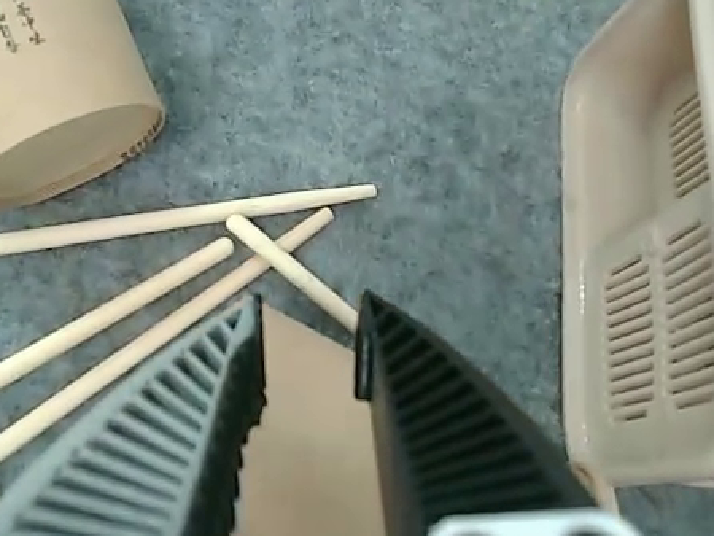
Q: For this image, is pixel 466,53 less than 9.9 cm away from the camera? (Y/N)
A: N
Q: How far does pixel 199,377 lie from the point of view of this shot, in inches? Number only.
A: 4.3
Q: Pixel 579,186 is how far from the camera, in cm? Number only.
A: 22.5
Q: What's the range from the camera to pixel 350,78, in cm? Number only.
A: 21.7
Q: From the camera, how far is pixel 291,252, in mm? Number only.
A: 199
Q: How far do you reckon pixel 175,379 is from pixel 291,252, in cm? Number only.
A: 9.6
